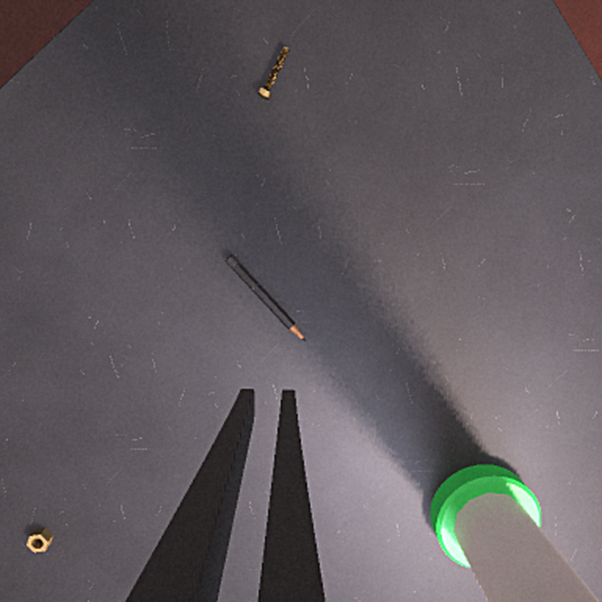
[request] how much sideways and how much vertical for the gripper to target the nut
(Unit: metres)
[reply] You'd go 0.218 meters left and 0.223 meters down.
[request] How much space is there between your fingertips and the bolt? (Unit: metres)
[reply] The bolt is 0.251 meters away.
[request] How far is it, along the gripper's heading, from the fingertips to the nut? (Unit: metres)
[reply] About 0.180 meters.
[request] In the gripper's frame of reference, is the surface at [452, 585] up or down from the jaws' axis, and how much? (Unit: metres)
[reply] 0.281 meters down.
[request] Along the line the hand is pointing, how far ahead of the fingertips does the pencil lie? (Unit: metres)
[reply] Estimated 0.193 meters.
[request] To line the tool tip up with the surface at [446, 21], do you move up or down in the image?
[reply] It's up.
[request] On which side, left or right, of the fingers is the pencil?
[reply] Easy: left.
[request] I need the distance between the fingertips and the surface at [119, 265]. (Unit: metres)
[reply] That's about 0.236 meters.
